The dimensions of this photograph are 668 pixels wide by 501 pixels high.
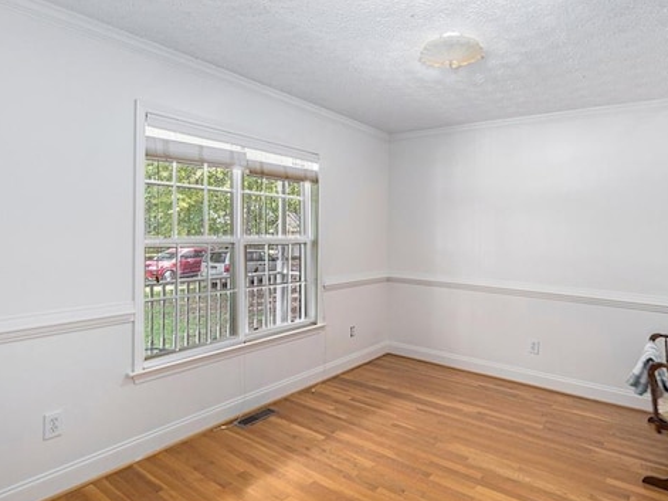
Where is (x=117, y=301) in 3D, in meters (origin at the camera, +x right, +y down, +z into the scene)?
(-1.26, 0.29, 2.50)

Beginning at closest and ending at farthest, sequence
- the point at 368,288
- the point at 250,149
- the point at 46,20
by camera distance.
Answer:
the point at 46,20 → the point at 250,149 → the point at 368,288

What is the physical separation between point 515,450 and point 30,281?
3003 millimetres

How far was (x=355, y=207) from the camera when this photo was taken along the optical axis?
4.30 m

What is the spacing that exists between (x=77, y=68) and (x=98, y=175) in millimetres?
578

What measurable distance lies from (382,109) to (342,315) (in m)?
2.03

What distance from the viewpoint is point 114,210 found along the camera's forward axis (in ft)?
8.11

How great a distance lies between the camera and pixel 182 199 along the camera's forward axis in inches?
112

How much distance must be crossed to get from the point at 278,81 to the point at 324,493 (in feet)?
8.99

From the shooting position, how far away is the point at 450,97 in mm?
3350

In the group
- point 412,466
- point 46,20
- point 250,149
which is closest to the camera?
point 46,20

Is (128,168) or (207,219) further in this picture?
(207,219)

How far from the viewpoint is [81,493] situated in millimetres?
2327

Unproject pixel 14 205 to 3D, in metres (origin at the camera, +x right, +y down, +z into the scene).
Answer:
(-1.56, -0.23, 2.10)

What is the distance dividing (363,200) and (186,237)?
208 centimetres

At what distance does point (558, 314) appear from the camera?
378 centimetres

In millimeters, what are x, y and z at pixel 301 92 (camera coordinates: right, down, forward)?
(-264, -1299, 3384)

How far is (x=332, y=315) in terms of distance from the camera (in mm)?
4079

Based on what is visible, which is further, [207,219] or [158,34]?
[207,219]

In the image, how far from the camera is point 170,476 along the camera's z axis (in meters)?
2.47

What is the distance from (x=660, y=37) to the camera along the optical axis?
2.19 meters

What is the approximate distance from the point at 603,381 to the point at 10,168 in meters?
4.43

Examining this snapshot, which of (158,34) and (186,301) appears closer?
(158,34)
